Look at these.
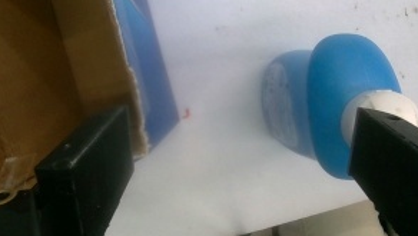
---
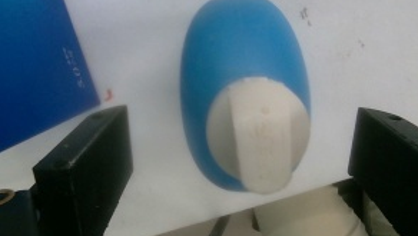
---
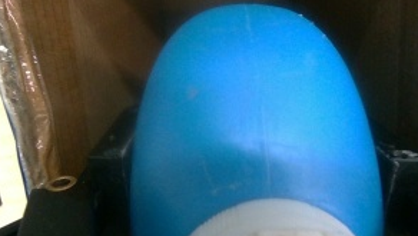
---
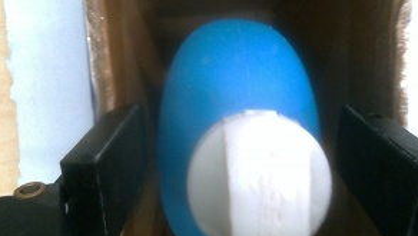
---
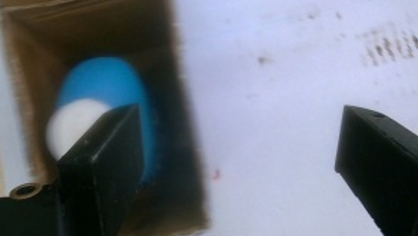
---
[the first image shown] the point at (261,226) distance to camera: 13.5 in.
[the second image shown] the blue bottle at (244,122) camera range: 3.5 in.
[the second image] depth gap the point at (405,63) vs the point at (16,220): 8.7 in.
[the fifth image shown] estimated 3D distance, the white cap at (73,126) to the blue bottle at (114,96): 1.3 in.
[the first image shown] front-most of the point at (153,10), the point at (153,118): The point at (153,118).
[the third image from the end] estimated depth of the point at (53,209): 2.5 in.
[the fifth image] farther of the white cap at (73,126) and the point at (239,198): The point at (239,198).
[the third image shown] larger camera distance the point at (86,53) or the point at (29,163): The point at (86,53).
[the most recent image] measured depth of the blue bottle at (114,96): 6.8 in.
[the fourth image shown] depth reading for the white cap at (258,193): 2.4 in.
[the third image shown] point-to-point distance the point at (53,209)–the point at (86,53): 2.0 in.
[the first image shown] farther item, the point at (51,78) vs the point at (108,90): The point at (108,90).
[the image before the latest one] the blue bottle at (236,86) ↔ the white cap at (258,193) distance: 1.5 in.
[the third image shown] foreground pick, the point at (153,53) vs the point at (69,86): The point at (69,86).
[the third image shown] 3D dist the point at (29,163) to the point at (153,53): 4.6 in.
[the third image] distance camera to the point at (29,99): 2.7 in.
